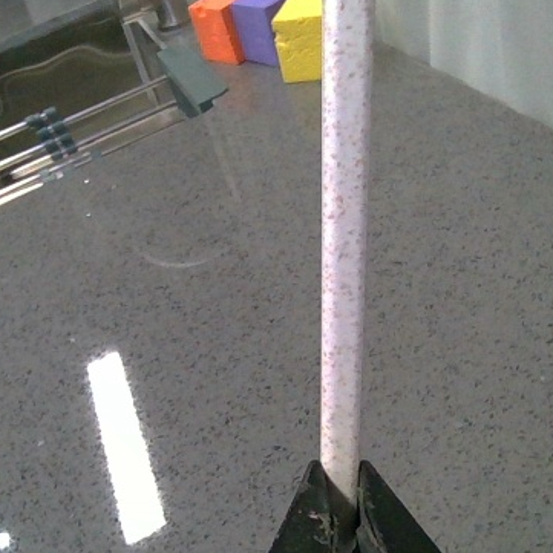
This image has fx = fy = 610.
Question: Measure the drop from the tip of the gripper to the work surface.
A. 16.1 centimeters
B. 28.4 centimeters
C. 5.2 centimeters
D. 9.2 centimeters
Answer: A

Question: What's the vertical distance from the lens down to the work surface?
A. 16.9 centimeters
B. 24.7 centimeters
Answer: B

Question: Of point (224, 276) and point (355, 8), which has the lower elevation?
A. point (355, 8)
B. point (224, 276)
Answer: B

